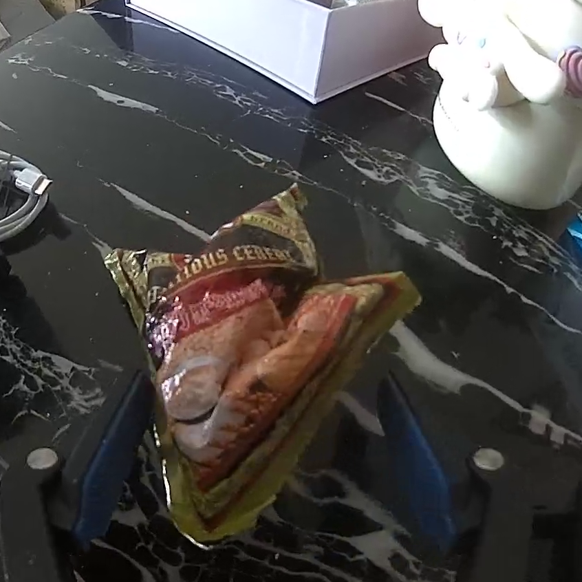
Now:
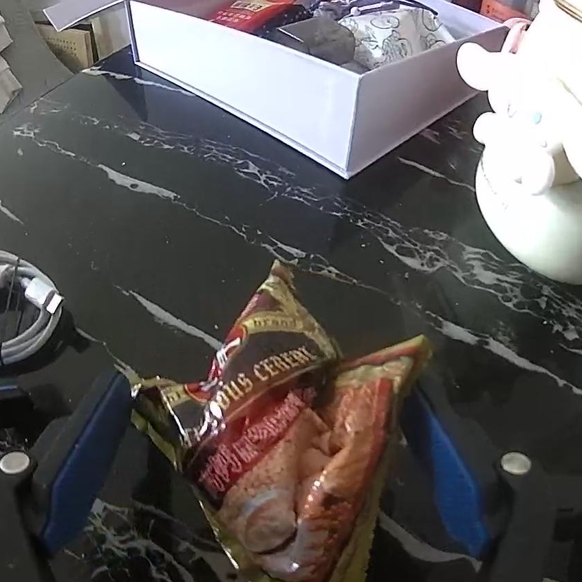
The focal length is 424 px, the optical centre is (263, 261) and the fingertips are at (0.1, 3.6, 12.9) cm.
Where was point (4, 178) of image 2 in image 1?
out of view
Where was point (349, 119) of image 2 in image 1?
[318, 49]
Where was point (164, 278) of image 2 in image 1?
[143, 173]
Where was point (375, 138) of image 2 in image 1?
[343, 70]
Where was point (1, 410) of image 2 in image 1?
out of view
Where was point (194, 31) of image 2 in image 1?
out of view
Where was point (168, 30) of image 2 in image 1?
out of view
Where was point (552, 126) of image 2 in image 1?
[496, 51]
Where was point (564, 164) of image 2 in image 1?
[506, 84]
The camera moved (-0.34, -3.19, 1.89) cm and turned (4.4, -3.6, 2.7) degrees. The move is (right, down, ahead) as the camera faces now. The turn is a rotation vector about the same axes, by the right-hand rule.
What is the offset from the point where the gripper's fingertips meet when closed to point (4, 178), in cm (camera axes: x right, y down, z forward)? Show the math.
Match in image 1: out of view, so can't triangulate
Depth: about 23.1 cm
Right of the camera: about -16.6 cm
Down from the camera: about -5.3 cm
From the fingertips = (right, down, depth) - fingertips = (-16.6, -5.3, 23.1) - (0.1, 3.6, 12.9) = (-16.7, -8.9, 10.2) cm
Between the fingers? no
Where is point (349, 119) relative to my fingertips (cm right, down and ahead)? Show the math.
Match in image 1: (318, 49)
Lens distortion: too large to triangulate
Depth: about 19.8 cm
Right of the camera: about 4.2 cm
Down from the camera: about -7.0 cm
From the fingertips = (right, down, depth) - fingertips = (4.2, -7.0, 19.8) - (0.1, 3.6, 12.9) = (4.1, -10.6, 6.9) cm
Between the fingers? no
